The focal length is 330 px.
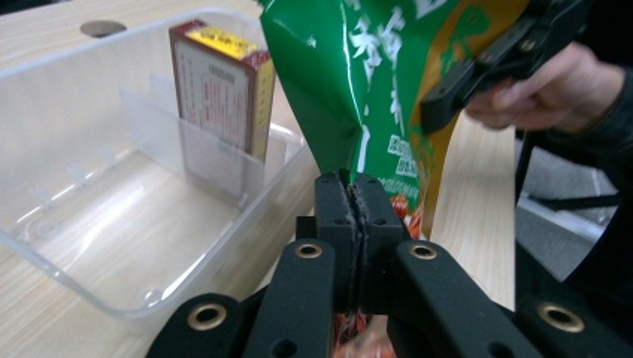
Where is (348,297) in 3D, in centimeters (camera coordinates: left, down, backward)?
(-0.8, 3.0, -8.2)

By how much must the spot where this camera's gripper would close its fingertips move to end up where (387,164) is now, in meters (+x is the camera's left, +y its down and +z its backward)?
(-0.023, -0.014, -0.036)

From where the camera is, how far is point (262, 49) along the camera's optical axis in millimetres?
175

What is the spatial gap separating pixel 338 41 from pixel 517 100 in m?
0.160

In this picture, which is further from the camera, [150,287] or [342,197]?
[150,287]

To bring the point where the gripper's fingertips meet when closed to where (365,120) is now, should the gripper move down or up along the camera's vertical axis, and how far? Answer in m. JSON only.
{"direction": "up", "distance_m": 0.031}

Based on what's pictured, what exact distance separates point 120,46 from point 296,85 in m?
0.175

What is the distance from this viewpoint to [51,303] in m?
0.186

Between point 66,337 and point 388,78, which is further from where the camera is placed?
point 66,337

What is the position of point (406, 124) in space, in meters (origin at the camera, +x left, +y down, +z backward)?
(-0.044, -0.027, -0.159)

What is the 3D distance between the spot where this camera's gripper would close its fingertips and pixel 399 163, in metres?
0.054

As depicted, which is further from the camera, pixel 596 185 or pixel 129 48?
pixel 596 185

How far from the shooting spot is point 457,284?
0.061 m

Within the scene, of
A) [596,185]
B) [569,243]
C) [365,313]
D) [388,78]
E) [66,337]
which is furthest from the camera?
[596,185]

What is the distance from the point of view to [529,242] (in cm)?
115.7

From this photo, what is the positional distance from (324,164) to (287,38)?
0.056 meters

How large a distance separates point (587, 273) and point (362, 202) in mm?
434

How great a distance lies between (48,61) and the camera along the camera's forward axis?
192 millimetres

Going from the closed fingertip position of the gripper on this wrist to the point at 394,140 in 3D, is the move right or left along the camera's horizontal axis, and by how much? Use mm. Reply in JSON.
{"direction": "right", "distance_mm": 27}

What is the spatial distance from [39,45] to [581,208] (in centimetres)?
159.5

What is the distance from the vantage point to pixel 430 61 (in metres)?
0.164

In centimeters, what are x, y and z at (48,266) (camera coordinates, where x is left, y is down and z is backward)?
(10.1, 3.3, -12.1)

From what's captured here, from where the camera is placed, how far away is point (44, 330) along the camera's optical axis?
6.97 inches

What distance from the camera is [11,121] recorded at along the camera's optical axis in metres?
0.187

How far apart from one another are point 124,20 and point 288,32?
16.52 inches

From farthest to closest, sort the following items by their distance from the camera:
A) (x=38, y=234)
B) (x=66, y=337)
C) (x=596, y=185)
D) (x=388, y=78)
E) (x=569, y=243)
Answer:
1. (x=596, y=185)
2. (x=569, y=243)
3. (x=38, y=234)
4. (x=66, y=337)
5. (x=388, y=78)

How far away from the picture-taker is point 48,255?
0.202 m
